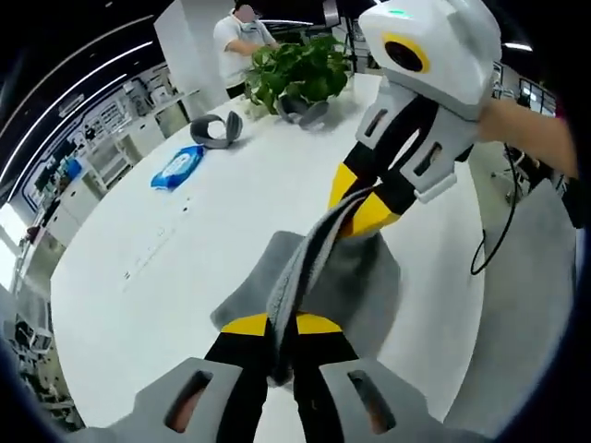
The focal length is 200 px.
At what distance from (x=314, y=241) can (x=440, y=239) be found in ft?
0.86

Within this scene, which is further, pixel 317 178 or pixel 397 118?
pixel 317 178

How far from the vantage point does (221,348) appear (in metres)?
0.07

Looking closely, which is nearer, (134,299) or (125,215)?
(134,299)

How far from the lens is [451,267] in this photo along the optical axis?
0.21 m

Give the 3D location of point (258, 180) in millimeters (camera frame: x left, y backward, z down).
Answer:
(63, -402, -92)

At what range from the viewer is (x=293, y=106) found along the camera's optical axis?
55.3cm

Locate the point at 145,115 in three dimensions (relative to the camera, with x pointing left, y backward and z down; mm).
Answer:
(2030, -1899, -1546)

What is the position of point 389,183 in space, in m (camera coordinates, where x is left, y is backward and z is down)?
(-0.067, -0.116, -0.028)

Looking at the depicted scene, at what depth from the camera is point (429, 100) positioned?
0.09 meters

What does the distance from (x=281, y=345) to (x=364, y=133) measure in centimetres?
15.1

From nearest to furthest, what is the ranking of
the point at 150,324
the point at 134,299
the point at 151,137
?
the point at 150,324 < the point at 134,299 < the point at 151,137

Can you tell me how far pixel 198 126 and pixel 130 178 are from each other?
0.38m

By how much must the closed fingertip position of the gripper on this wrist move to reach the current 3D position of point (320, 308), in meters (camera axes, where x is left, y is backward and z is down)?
(-0.042, -0.097, 0.052)

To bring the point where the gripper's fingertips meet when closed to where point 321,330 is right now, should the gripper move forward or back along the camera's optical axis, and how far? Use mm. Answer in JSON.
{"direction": "back", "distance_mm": 43}

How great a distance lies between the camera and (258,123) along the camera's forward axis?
0.61 metres

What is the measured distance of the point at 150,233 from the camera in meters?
0.36

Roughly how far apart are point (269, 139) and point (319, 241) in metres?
0.46

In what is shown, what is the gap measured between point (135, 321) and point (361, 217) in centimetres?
38.3

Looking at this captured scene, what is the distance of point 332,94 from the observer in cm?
50.2

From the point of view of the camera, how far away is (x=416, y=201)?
0.30m

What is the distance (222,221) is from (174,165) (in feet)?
1.00

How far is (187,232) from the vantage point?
343 mm

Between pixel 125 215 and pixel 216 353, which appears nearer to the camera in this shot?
pixel 216 353

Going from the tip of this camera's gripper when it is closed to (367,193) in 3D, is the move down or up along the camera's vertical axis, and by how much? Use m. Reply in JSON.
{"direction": "up", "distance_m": 0.074}

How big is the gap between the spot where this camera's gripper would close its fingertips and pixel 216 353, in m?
0.07

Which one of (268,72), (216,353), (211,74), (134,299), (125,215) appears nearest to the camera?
(216,353)
